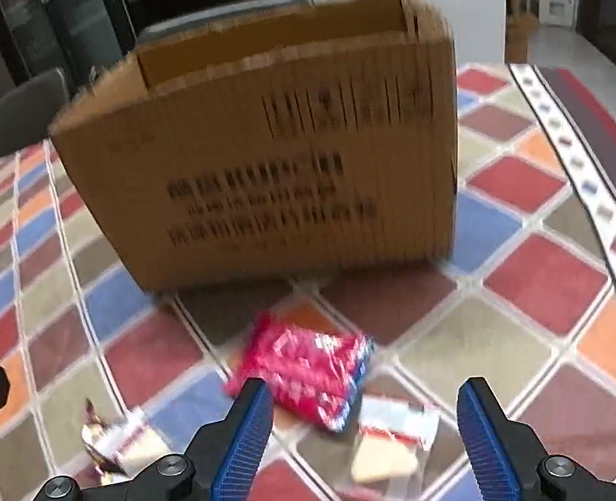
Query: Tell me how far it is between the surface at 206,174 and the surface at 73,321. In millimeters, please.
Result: 202 mm
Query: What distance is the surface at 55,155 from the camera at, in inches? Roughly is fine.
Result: 24 in
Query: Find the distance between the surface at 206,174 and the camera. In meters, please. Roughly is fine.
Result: 0.22 m
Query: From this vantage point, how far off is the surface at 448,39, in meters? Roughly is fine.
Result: 0.16 m
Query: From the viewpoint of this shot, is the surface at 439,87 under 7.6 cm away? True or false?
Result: False
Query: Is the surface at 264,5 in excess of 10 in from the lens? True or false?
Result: True
